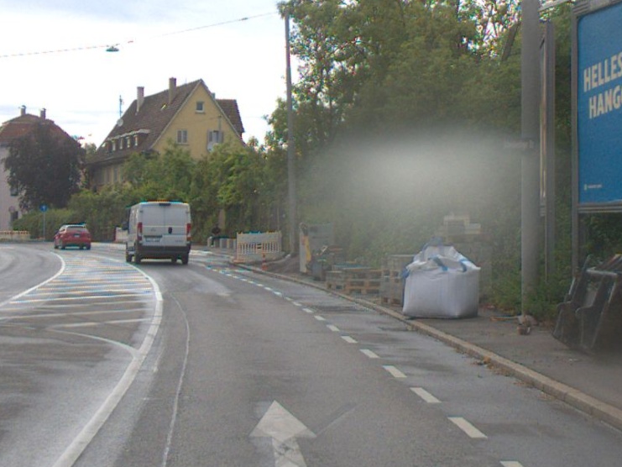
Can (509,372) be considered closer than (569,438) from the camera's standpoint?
No

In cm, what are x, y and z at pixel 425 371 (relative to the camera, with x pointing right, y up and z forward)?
(119, -136, 1409)

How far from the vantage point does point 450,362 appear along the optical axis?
605 inches

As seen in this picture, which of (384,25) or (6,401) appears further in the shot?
(384,25)

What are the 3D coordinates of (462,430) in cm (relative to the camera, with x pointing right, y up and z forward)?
(112, -139, 1007)

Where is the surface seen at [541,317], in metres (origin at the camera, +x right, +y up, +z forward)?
(3.36, -1.16, 19.77)

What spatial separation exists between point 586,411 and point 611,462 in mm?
2345

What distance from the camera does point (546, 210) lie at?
21.7 metres

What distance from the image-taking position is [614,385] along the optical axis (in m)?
12.2

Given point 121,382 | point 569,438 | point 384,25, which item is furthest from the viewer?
point 384,25

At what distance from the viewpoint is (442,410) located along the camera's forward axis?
36.9 ft

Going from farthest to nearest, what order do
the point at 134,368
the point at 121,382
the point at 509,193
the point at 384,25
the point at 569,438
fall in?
1. the point at 384,25
2. the point at 509,193
3. the point at 134,368
4. the point at 121,382
5. the point at 569,438

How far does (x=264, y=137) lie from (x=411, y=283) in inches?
2164

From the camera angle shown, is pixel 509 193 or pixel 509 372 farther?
pixel 509 193

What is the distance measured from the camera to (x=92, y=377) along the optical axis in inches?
515

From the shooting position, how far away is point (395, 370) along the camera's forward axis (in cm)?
1423

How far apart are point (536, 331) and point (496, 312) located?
376 cm

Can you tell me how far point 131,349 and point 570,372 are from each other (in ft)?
17.8

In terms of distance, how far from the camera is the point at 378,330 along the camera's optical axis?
64.6 feet

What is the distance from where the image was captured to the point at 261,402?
1156 cm

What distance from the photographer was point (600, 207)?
1859cm

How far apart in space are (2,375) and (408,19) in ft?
126

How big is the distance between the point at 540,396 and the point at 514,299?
908 cm
